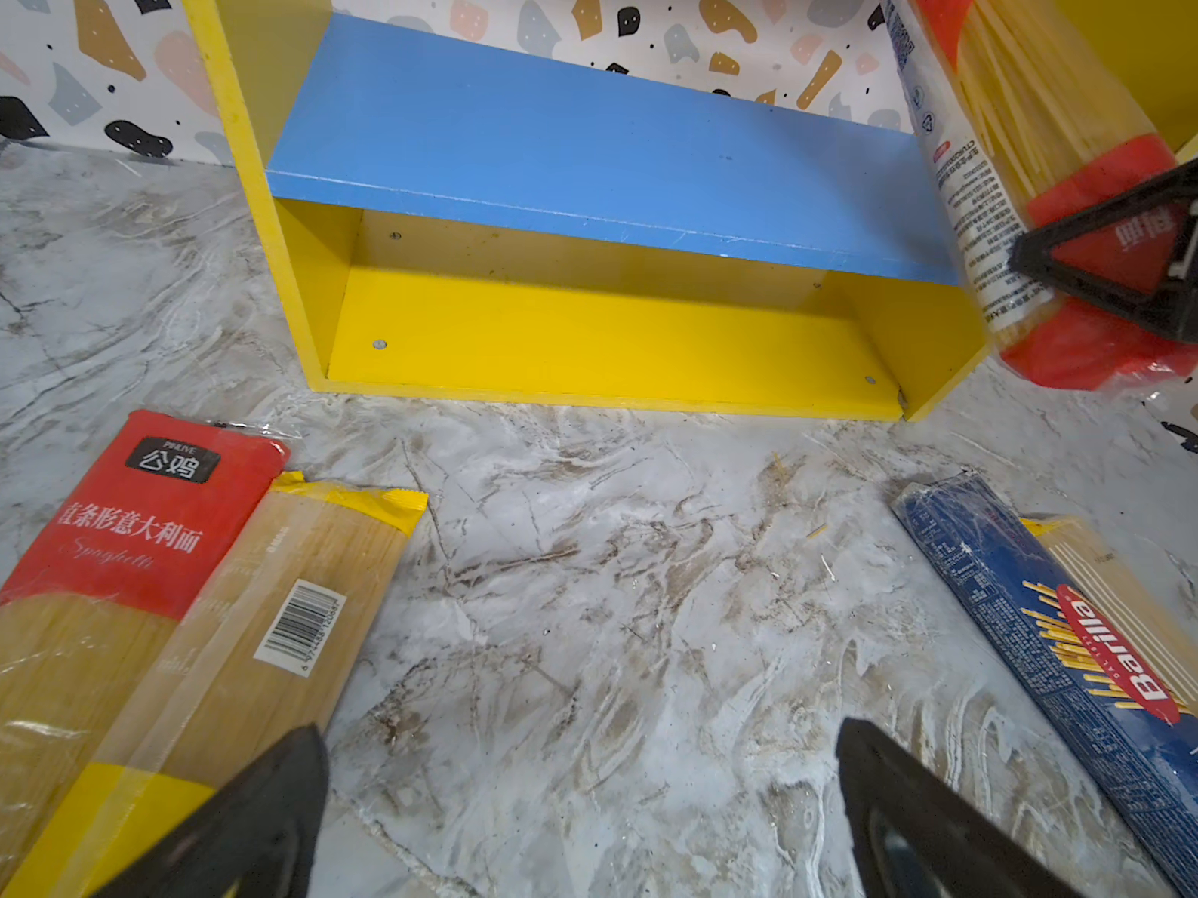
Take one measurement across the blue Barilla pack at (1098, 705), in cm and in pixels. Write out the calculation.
Actual size ≈ 6.6 cm
Opposite edges: (1062, 738), (1147, 662)
Apparent size = sqrt((1147 - 1062)^2 + (738 - 662)^2) = 114 px
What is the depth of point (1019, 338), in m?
0.265
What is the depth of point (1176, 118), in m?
0.290
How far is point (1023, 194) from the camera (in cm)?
25.3
